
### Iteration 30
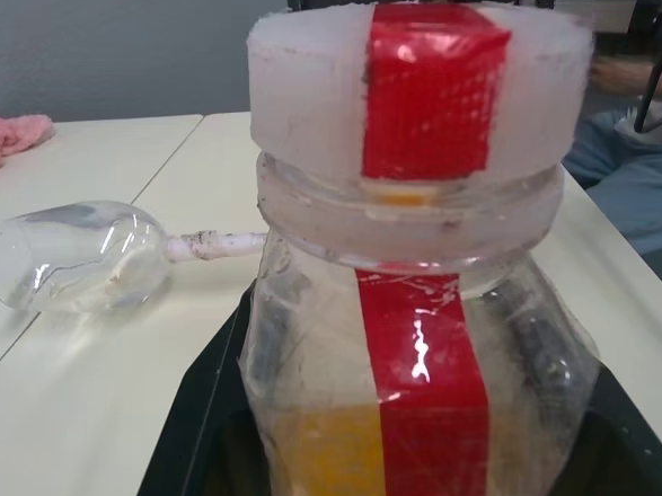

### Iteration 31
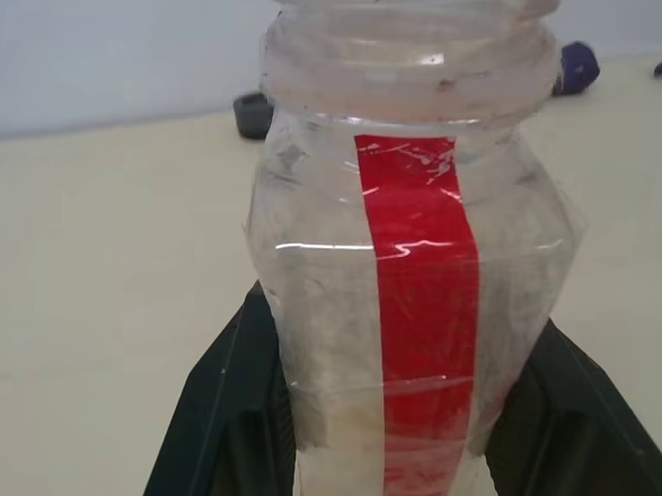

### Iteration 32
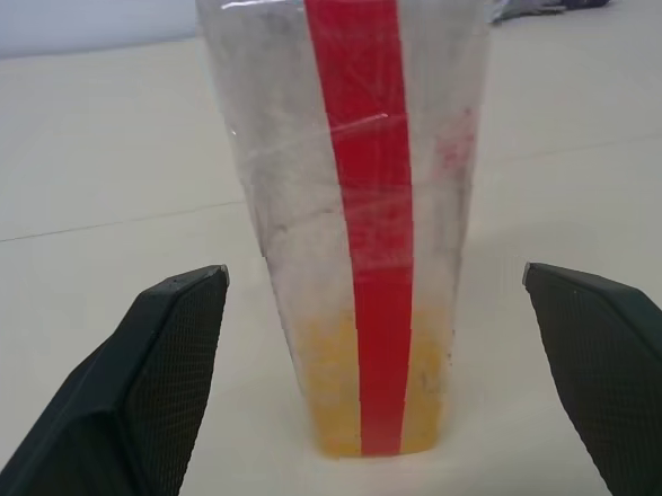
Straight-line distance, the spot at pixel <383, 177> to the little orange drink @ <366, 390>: 6.3 cm.
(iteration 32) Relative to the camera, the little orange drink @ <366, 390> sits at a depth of 11.9 cm.
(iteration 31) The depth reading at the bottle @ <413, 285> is 5.9 cm.
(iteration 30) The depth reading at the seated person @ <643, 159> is 88.4 cm.
